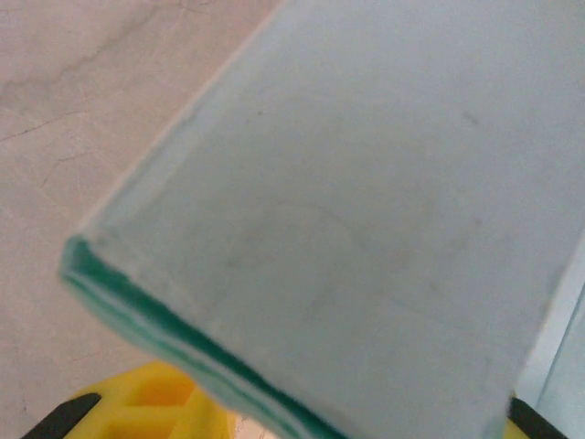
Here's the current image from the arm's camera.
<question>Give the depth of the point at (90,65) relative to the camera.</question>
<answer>The point at (90,65) sits about 5.2 inches away.</answer>
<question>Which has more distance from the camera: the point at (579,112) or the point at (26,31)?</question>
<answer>I'd go with the point at (579,112).</answer>
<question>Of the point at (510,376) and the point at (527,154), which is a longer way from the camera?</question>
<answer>The point at (527,154) sits farther back.</answer>
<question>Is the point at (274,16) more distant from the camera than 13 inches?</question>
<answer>No</answer>
